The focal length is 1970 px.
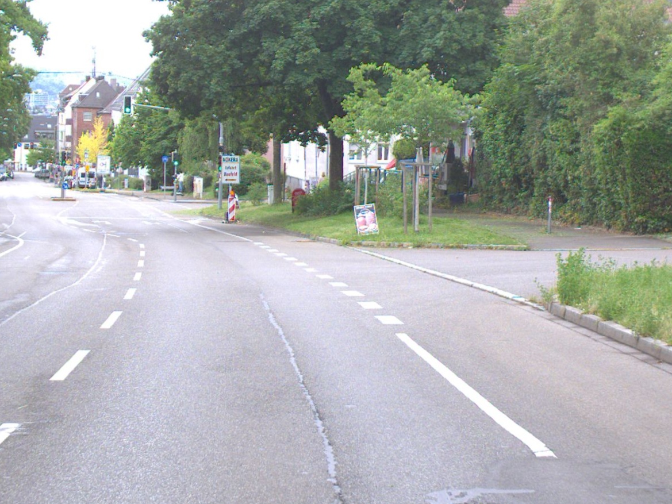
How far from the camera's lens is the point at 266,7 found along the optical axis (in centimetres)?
6972

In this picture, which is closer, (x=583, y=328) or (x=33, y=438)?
(x=33, y=438)

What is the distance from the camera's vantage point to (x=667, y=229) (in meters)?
48.6

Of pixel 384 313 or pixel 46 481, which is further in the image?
pixel 384 313

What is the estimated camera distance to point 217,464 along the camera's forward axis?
36.5 ft

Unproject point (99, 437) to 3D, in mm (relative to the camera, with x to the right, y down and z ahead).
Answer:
(-1481, 1155, 12321)

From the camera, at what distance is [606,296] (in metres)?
23.5

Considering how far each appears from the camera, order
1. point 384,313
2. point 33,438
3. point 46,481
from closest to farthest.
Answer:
point 46,481, point 33,438, point 384,313

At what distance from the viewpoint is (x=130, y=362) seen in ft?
58.1

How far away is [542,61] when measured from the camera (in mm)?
60347

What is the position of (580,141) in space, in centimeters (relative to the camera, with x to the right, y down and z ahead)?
(700, -315, 5645)

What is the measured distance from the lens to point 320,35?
68.5 meters

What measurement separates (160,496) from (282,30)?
60587 millimetres

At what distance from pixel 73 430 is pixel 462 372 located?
5.08 metres

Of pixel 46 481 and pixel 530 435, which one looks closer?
pixel 46 481

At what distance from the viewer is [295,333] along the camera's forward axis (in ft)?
69.8

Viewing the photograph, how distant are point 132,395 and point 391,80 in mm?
49262

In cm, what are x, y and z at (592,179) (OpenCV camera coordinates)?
(721, -204, 5563)

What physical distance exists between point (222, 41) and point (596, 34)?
21831 millimetres

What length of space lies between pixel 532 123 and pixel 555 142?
11.4 feet

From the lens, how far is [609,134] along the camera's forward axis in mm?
52721

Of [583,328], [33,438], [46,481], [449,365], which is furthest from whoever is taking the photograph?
[583,328]

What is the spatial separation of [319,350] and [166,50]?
54.3 m
